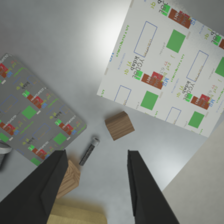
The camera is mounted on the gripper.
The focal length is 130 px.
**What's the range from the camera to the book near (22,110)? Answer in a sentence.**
The camera is separated from the book near (22,110) by 23.1 cm.

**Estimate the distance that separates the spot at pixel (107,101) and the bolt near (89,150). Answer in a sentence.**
A straight line from the spot at pixel (107,101) to the bolt near (89,150) would be 11.1 cm long.

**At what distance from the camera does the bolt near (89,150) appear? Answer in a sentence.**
The bolt near (89,150) has a depth from the camera of 26.9 cm.

